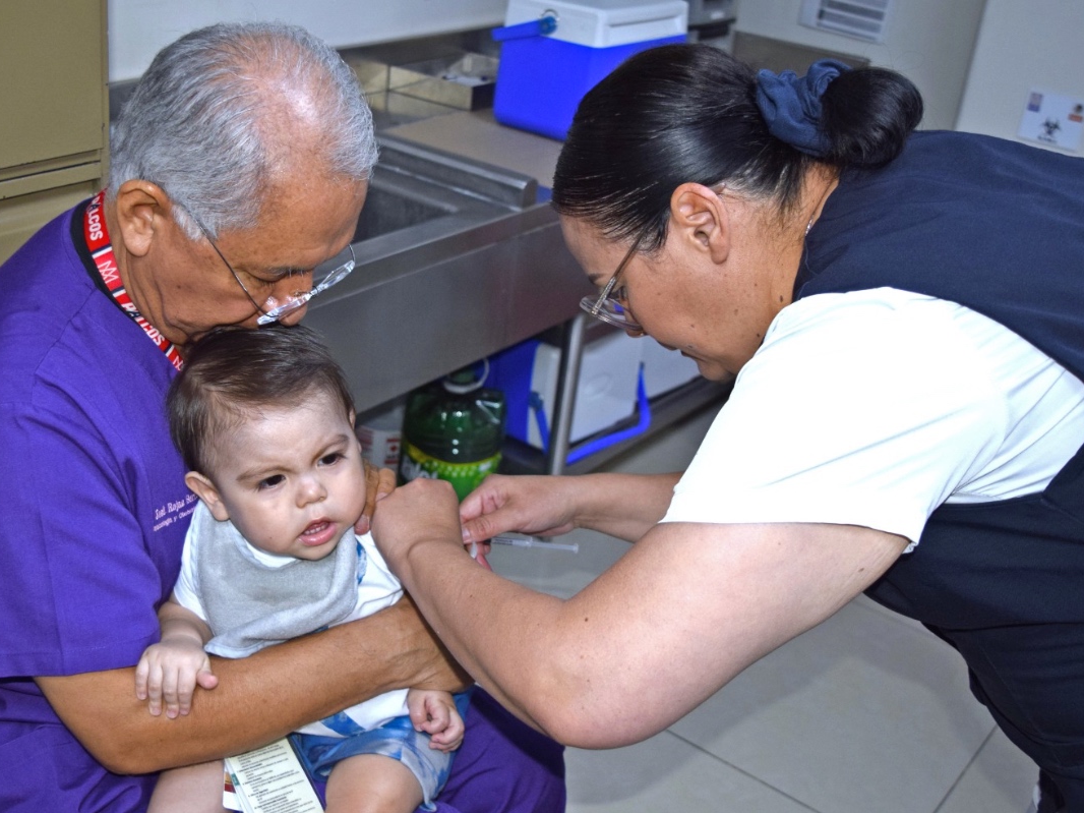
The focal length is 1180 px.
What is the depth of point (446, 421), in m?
2.848
